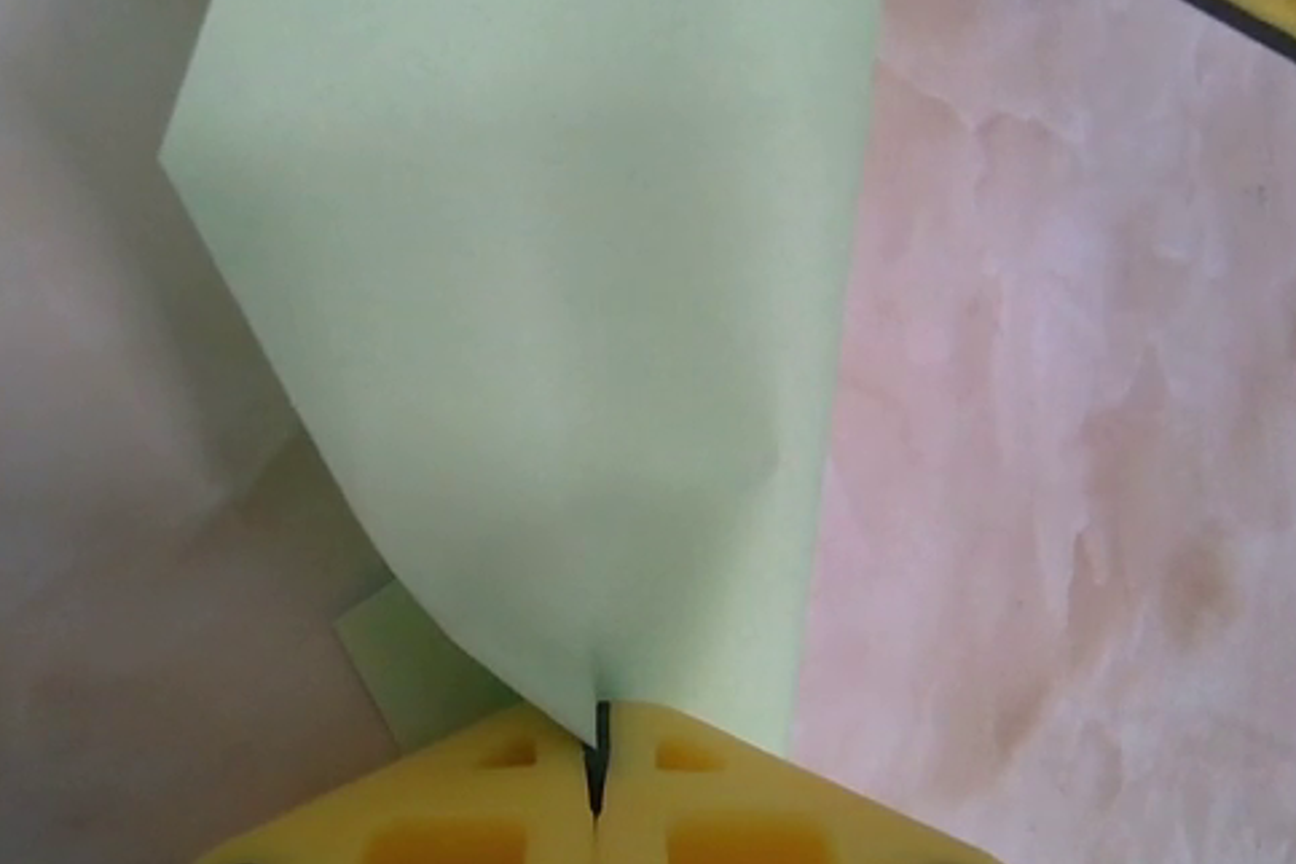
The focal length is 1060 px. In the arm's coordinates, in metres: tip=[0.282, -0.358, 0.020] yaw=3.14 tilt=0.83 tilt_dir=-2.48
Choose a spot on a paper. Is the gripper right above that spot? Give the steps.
Paper: pixel (519, 124)
Going straight down, the gripper lands at: (565, 746)
Error right in the picture ≈ -0.015 m
Error up in the picture ≈ 0.053 m
Picture right, in the arm's axes = (cos(yaw), sin(yaw)) = (cos(3.14), sin(3.14)) = (-1.000, 0.002)
Picture up, in the arm's axes = (-sin(yaw), cos(yaw)) = (-0.002, -1.000)
Move = error right × picture right + error up × picture up = -0.015 × (-1.000, 0.002) + 0.053 × (-0.002, -1.000) = (0.015, -0.053) m
Goal = tip + move = (0.282, -0.358) + (0.015, -0.053) = (0.297, -0.411) m
Length of the move = √(0.015² + (-0.053)²) = 0.055 m
Lined up (within 0.02 m)? 0.055 ≥ 0.02, so no
